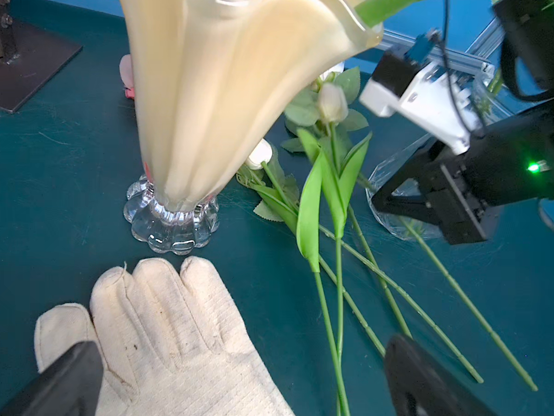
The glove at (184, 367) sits 6 in from the gripper's fingertips.
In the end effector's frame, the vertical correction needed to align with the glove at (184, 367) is 5 in down.
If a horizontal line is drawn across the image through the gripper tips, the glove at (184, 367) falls below it.
